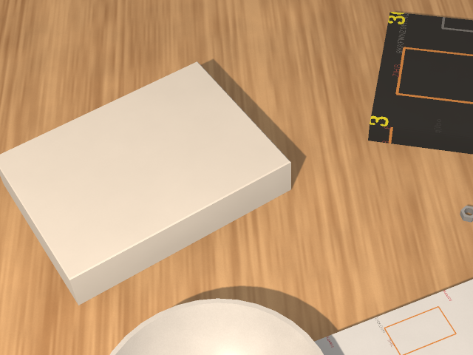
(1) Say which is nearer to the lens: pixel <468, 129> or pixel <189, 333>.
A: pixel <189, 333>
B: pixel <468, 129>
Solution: A
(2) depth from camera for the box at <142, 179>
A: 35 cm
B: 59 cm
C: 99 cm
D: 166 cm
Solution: B
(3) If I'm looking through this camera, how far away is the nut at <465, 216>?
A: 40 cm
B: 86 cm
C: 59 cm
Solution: C
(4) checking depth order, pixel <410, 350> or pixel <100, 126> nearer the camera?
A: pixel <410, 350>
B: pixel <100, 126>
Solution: A
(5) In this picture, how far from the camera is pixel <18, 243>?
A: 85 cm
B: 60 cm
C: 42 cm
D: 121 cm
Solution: B
